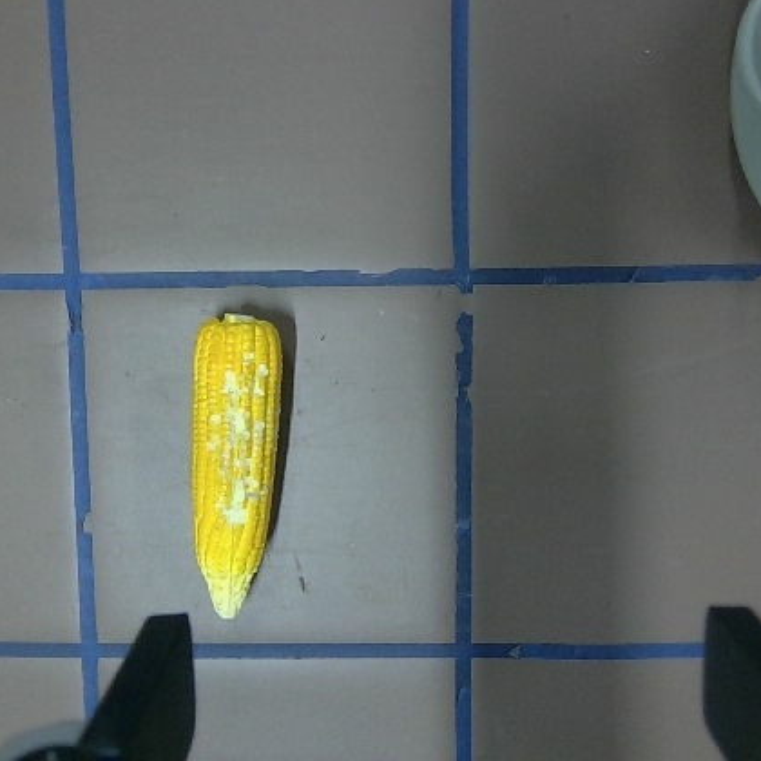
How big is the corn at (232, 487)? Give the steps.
Physical size ≈ 18.6 cm
Opposite edges: (227, 618), (240, 316)
Size in the image = sqrt((240 - 227)^2 + (618 - 316)^2) = 302 px
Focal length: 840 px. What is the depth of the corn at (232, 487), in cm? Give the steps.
Distance from the camera = focal length * physical size / size in the image = 840 * 18.6 / 302 = 51.7 cm
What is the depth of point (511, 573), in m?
0.532
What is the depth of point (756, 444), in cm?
51.9
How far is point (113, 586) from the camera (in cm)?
53.9
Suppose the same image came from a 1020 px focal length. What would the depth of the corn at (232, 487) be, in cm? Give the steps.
Distance from the camera = focal length * physical size / size in the image = 1020 * 18.6 / 302 = 62.8 cm
